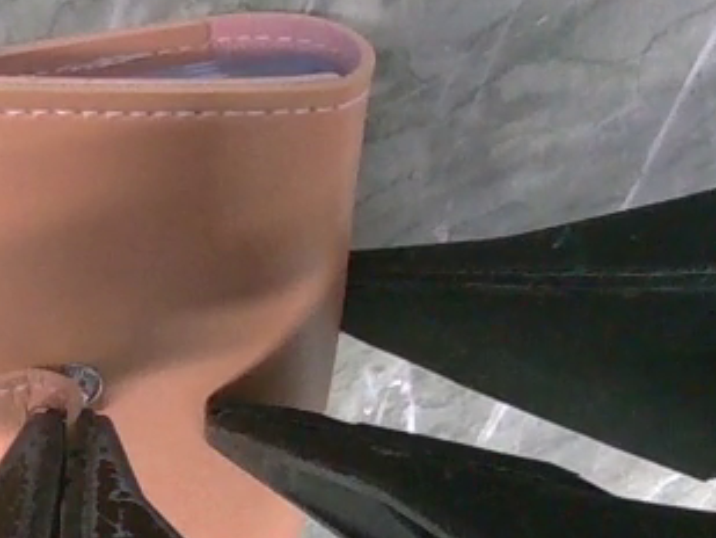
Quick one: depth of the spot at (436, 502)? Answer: Roughly 0.129 metres
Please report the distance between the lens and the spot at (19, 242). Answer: Roughly 0.127 metres
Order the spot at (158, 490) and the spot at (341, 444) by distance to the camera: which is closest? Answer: The spot at (341, 444)
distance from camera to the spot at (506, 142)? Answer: Roughly 0.187 metres
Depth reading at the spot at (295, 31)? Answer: Roughly 0.152 metres
